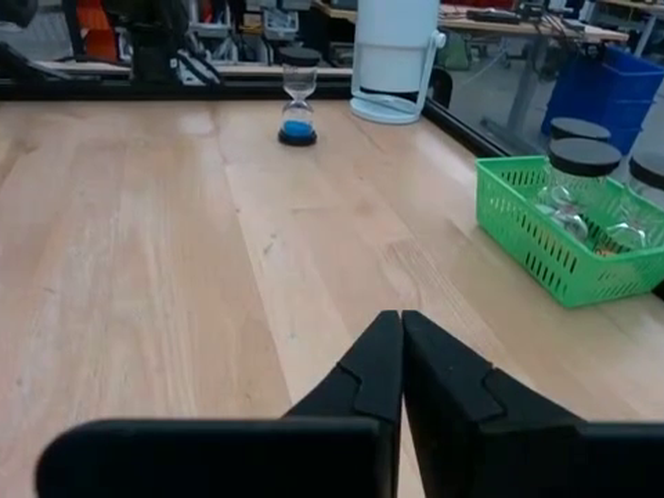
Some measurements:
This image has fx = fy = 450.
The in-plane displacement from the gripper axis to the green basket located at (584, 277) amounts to 144 millimeters right and 67 millimeters down.
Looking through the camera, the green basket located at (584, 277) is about 303 millimeters away.
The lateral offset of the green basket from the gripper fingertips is 144 millimeters right.
